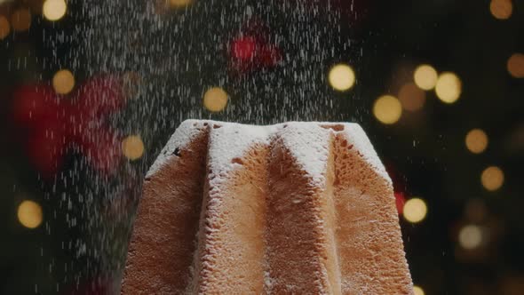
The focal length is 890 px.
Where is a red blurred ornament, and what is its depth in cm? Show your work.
Position in the image: (70, 123)
Edge pixels: (19, 125), (123, 106)
Span in pixels = √((123 - 19)² + (125 - 106)²) = 106 px
Physical span ≈ 15.0 cm
Depth = focal length × physical span / span in pixels = 890 × 15.0 / 106 = 125.9 cm
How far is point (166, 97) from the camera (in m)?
1.26
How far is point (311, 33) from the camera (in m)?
1.26
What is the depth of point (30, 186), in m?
1.26
